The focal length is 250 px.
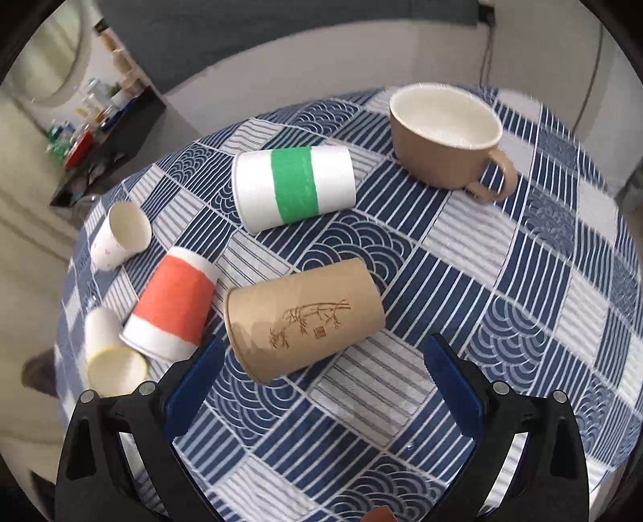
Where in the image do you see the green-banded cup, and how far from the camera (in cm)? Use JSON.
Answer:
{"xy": [293, 187], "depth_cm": 17.6}

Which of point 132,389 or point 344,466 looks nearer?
point 344,466

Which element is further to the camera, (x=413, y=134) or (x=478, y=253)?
(x=478, y=253)

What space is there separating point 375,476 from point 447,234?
8.07 inches

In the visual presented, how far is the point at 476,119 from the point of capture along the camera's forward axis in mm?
161

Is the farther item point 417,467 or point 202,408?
point 202,408

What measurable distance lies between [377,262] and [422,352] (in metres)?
0.079

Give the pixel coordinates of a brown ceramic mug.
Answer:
[446, 141]

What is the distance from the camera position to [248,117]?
0.819 m

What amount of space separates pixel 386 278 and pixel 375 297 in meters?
0.055

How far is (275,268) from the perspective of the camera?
0.215 metres

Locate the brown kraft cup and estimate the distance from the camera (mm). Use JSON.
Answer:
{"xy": [302, 317], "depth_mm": 133}

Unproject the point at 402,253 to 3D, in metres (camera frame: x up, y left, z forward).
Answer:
(0.011, -0.067, 0.193)

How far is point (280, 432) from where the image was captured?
0.529 ft

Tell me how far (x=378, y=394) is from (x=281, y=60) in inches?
35.79

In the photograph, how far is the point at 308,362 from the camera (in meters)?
0.143

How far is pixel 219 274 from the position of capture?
8.95 inches

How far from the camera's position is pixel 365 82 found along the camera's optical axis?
692mm

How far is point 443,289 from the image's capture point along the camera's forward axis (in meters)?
0.174

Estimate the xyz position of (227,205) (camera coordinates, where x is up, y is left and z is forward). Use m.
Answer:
(0.069, 0.104, 0.258)
